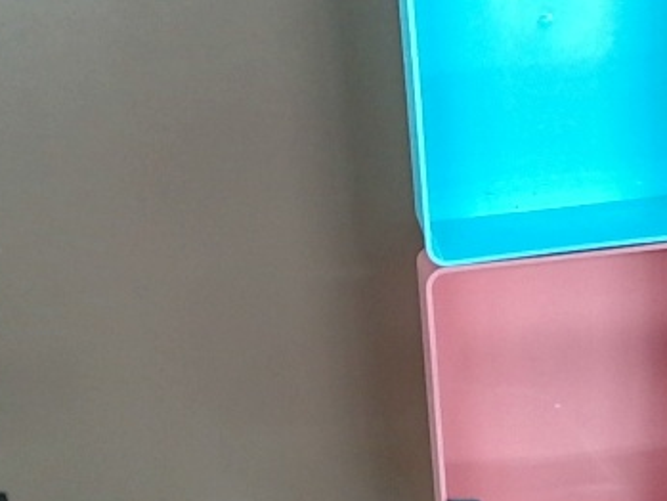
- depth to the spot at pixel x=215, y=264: 61.2 cm
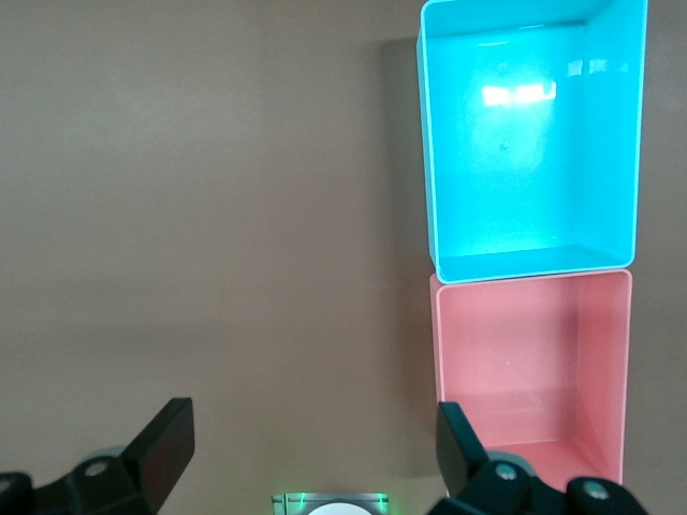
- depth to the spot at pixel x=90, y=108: 56.7 cm
